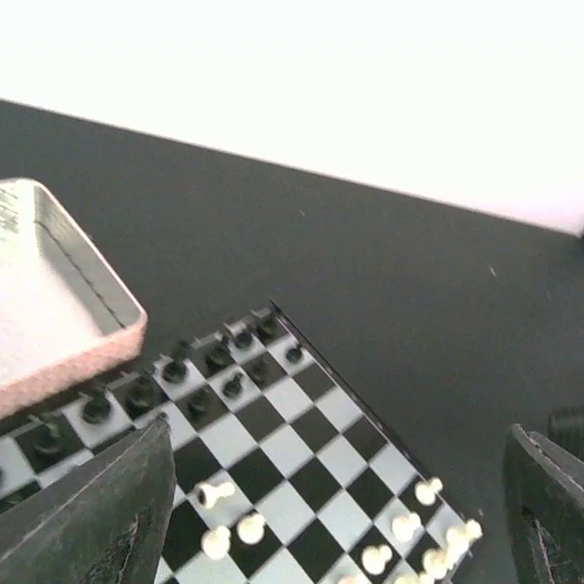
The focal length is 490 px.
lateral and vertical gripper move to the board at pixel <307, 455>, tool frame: 2.6 cm left, 20.4 cm down
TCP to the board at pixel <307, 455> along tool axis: 20.8 cm
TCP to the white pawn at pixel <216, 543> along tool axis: 13.0 cm
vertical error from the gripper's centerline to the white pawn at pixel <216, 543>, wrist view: 20.2 cm down
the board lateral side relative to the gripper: left
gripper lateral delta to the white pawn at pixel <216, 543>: 7.7 cm left
